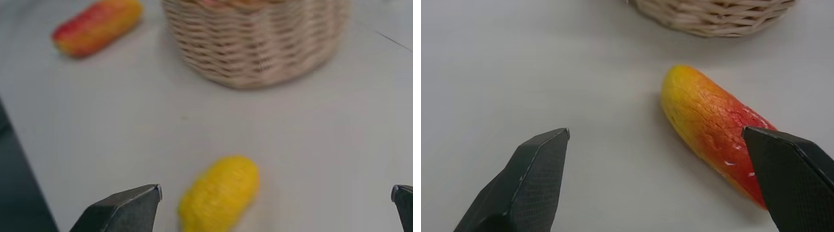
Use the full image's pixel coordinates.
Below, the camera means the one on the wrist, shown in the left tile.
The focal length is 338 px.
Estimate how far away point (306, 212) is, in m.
0.27
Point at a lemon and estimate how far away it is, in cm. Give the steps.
Pixel: (217, 196)
Endpoints: (194, 181), (240, 216)
Size in the image = √((240 - 194)² + (216 - 181)²) = 58 px
Physical size ≈ 4.2 cm
Depth = focal length · physical size / size in the image = 338 · 4.2 / 58 = 24.5 cm
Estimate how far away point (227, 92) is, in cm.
35.9
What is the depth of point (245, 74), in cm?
33.1
